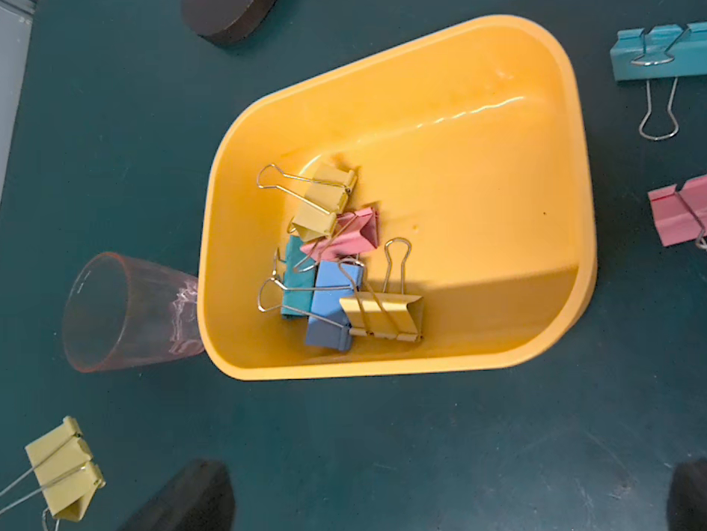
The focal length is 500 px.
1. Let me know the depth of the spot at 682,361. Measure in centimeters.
It's 22.6cm away.
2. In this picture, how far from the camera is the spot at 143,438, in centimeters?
It's roughly 44.5cm from the lens.
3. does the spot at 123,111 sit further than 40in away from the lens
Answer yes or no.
No.
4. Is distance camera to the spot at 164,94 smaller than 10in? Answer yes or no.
No.
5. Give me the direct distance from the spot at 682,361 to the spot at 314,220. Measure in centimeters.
23.0cm or so.
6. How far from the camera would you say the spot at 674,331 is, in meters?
Its depth is about 0.230m.
